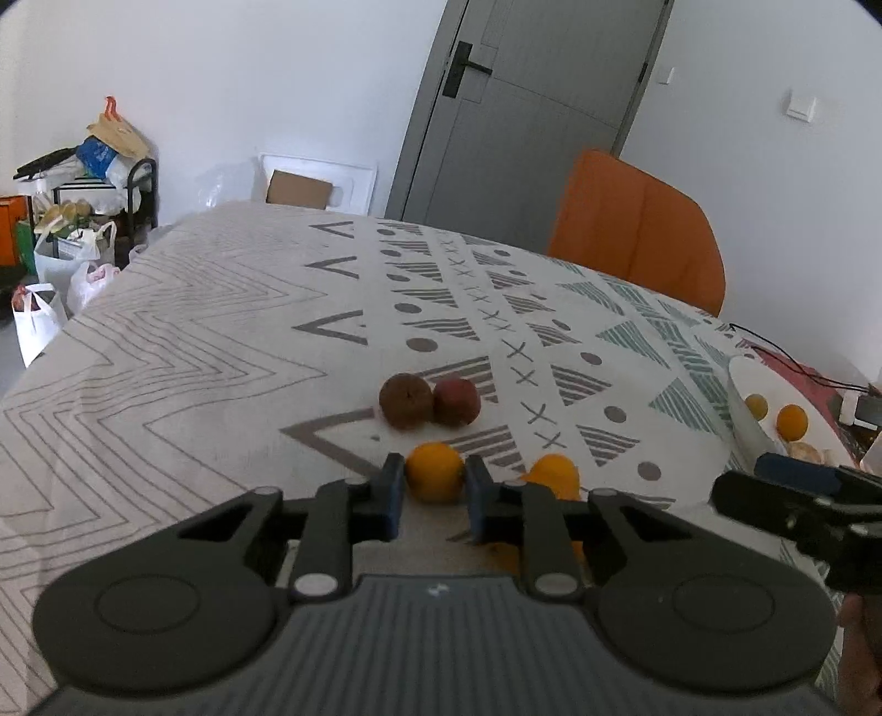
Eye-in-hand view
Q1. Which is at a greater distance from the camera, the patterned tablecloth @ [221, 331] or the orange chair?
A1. the orange chair

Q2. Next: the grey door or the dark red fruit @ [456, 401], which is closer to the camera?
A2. the dark red fruit

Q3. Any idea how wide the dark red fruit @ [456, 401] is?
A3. about 0.023 m

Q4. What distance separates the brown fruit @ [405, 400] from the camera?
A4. about 0.187 m

